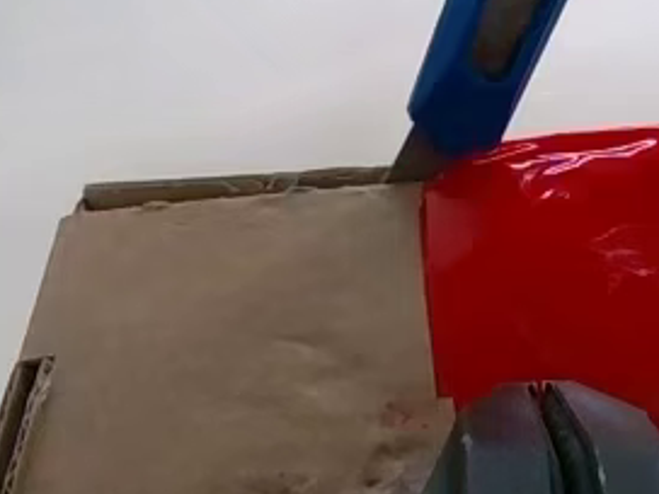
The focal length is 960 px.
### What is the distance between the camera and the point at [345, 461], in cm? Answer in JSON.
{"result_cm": 10.6}

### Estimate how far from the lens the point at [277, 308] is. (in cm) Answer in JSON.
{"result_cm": 12.4}

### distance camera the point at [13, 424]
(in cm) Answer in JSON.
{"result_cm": 12.2}

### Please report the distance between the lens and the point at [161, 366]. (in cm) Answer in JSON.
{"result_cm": 12.1}

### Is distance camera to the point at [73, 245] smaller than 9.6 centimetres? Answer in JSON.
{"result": false}

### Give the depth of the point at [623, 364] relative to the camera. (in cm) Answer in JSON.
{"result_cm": 10.9}

